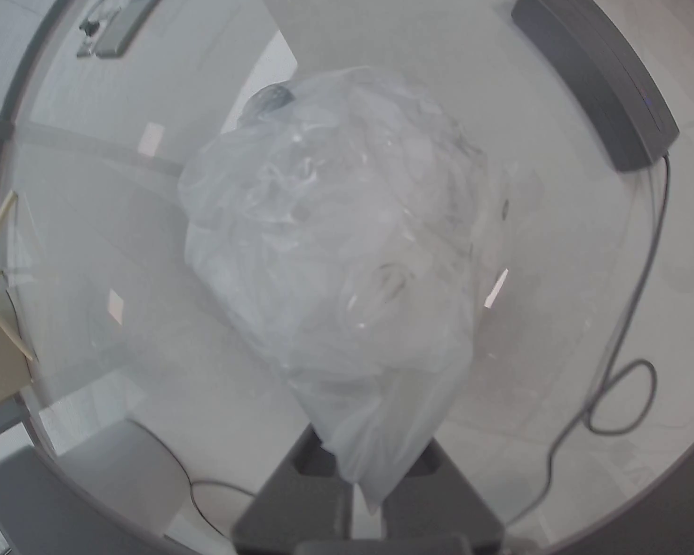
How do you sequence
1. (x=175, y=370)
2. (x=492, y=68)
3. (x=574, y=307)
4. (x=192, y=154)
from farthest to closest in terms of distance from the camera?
(x=175, y=370), (x=192, y=154), (x=574, y=307), (x=492, y=68)

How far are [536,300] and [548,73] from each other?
0.733 ft

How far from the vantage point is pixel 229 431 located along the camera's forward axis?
10.35 inches

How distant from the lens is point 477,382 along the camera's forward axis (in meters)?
0.20

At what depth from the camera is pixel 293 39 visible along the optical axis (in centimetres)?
17.2

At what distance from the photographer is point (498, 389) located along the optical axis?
8.00 inches

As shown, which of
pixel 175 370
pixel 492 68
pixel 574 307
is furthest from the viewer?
pixel 175 370

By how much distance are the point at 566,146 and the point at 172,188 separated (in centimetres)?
39.4

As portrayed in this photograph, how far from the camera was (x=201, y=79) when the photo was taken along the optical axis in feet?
0.63

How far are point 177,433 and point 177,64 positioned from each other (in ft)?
1.61

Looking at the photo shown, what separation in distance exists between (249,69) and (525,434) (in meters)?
0.49

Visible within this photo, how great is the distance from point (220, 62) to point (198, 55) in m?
0.04

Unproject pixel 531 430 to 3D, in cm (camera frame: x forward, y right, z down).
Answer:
(20.6, 20.3, 17.8)

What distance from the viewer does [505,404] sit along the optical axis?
0.672ft

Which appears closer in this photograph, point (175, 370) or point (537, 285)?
point (537, 285)

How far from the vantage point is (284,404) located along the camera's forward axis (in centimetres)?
24.0

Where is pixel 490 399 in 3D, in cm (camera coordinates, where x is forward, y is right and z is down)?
(20.6, 14.0, 12.4)

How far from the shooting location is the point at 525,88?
0.487 ft

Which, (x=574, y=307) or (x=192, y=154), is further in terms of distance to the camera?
(x=192, y=154)

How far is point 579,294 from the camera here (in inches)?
6.85

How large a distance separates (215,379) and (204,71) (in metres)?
0.34

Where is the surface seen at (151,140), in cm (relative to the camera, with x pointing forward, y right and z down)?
(21.3, -23.1, -15.3)

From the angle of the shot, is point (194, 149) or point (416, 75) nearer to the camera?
point (416, 75)
